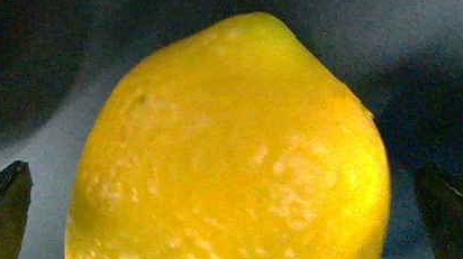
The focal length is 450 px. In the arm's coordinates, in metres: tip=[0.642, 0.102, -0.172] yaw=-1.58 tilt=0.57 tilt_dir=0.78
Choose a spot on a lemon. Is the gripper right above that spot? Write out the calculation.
Lemon: pixel (229, 209)
Where the gripper would land: (218, 179)
Offset right in the picture ≈ 0.010 m
Offset up in the picture ≈ 0.005 m (measured in the arm's xy plane; from this camera angle, the point appears below the landing spot)
Picture right, in the arm's axes = (cos(yaw), sin(yaw)) = (cos(-1.58), sin(-1.58)) = (-0.009, -1.000)
Picture up, in the arm's axes = (-sin(yaw), cos(yaw)) = (1.000, -0.009)
Move = offset right * picture right + offset up * picture up = 0.010 * (-0.009, -1.000) + 0.005 * (1.000, -0.009) = (0.005, -0.010) m
New position = tip + move = (0.642, 0.102) + (0.005, -0.010) = (0.647, 0.092) m
Length of the move = sqrt(0.005^2 + (-0.010)^2) = 0.011 m
Lined up (within 0.02 m)? 0.011 < 0.02, so yes
